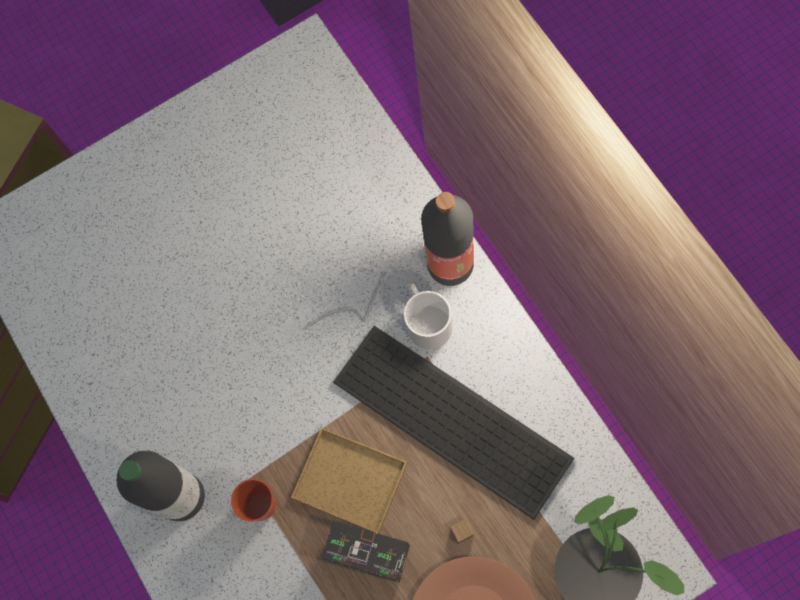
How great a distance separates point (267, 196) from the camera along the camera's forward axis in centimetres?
217.7

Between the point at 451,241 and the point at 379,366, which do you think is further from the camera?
the point at 379,366

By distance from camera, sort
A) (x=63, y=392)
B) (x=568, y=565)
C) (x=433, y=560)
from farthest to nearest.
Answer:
1. (x=63, y=392)
2. (x=433, y=560)
3. (x=568, y=565)

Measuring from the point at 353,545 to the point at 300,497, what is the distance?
153 mm

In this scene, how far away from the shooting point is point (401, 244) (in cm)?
212.7

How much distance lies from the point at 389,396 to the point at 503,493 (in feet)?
0.872

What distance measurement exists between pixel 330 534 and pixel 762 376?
29.84 inches

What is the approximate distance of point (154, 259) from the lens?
7.067 feet

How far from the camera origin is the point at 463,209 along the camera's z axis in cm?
186.0

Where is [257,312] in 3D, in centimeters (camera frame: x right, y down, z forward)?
(-26.7, 2.3, 210.8)

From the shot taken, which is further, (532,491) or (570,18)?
(570,18)

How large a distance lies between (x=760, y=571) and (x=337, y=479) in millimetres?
1334

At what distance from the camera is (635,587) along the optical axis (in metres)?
1.790

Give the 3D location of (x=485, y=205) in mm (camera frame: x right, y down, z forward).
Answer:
(221, -245, 2913)

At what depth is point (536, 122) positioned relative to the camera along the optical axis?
2129 mm

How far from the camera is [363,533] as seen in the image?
6.236ft

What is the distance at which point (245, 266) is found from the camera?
84.12 inches
